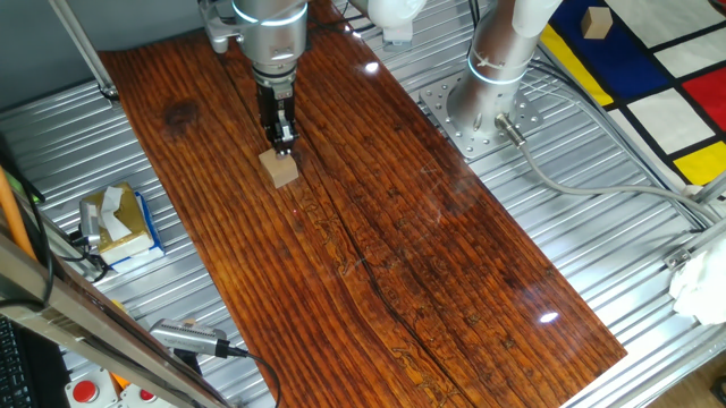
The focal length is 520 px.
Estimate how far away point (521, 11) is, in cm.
89.9
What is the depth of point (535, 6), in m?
0.889
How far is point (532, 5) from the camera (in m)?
0.884
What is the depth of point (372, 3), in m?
0.645
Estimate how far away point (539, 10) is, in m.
0.906
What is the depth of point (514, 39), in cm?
97.2
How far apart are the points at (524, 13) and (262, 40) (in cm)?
46.7
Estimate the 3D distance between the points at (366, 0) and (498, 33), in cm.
41.8
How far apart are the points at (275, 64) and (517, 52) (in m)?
0.501
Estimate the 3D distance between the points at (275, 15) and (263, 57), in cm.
7.4
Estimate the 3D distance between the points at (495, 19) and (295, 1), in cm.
44.5
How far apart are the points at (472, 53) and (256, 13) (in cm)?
54.4
